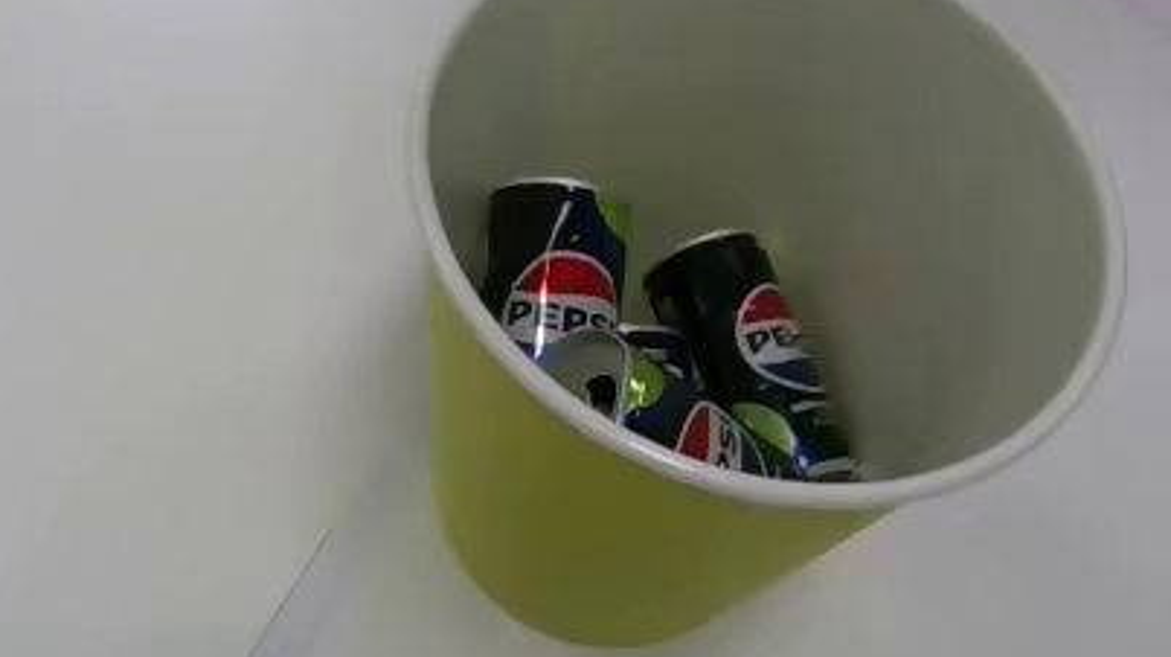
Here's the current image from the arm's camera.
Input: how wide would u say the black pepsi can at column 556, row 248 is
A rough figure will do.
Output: 5cm or so.
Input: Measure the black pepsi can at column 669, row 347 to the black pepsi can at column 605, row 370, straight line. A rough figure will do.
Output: They're about 7cm apart.
